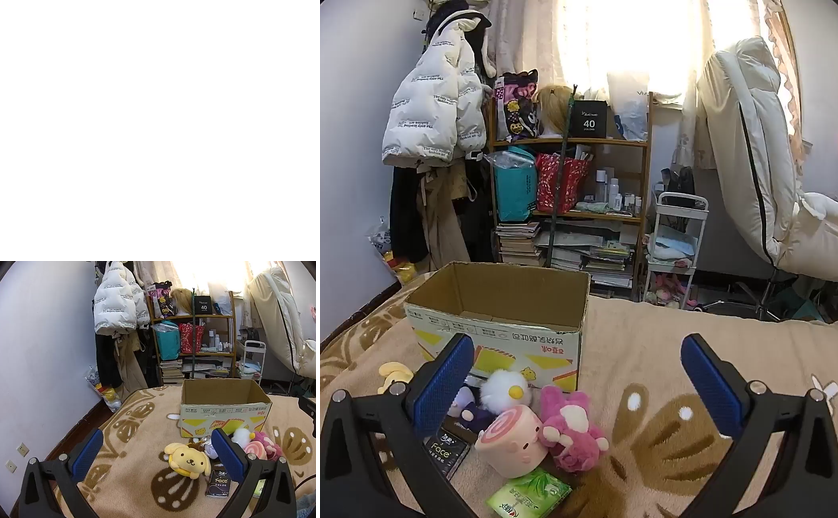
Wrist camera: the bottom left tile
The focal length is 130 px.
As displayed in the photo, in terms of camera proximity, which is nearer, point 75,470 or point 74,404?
point 75,470

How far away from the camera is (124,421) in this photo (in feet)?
1.458

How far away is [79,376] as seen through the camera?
991 mm

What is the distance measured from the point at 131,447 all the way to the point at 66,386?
0.905m

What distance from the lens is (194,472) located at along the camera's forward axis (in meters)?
0.220

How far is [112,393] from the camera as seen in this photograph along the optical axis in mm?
1114

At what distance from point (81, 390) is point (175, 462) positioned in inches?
43.05

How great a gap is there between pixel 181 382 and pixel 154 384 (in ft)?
0.866

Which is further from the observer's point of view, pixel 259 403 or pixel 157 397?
pixel 157 397

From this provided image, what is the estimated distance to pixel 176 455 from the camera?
248 millimetres

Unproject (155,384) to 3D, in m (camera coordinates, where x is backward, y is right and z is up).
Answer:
(-1.287, -0.024, 0.049)

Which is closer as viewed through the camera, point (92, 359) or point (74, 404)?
point (74, 404)

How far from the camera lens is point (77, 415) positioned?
1.010 metres

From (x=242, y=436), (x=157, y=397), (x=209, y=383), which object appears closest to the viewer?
(x=242, y=436)

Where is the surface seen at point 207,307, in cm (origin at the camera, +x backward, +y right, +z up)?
(-81.4, 39.1, 64.9)

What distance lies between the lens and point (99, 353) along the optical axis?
93.9 centimetres

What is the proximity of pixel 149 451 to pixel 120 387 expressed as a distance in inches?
35.41

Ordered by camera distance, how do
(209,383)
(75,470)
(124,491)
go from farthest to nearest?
(209,383)
(124,491)
(75,470)

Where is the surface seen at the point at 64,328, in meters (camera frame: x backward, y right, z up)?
(-0.779, -0.783, 0.522)

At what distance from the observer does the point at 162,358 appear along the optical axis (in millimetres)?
1070

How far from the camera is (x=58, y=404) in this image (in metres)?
0.820

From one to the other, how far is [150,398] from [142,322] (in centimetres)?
65.4

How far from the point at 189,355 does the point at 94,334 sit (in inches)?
36.66
